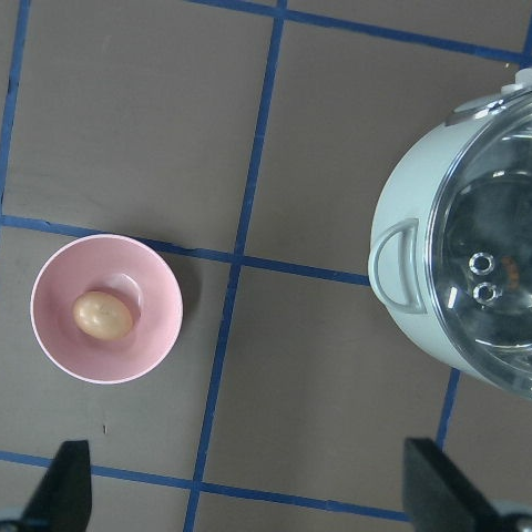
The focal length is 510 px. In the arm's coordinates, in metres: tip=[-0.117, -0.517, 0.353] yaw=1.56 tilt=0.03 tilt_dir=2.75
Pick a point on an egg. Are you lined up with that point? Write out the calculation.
Egg: at (103, 315)
Where the gripper would land: (212, 297)
Gap right in the picture ≈ -0.102 m
Gap up in the picture ≈ -0.011 m
Picture right, in the arm's axes = (cos(yaw), sin(yaw)) = (cos(1.56), sin(1.56)) = (0.011, 1.000)
Picture up, in the arm's axes = (-sin(yaw), cos(yaw)) = (-1.000, 0.011)
Move = gap right × picture right + gap up × picture up = -0.102 × (0.011, 1.000) + (-0.011) × (-1.000, 0.011) = (0.010, -0.102) m
Target = tip + move = (-0.117, -0.517) + (0.010, -0.102) = (-0.107, -0.619) m
Length of the move = √(0.010² + (-0.102)²) = 0.102 m
Lined up (within 0.02 m)? 0.102 ≥ 0.02, so no
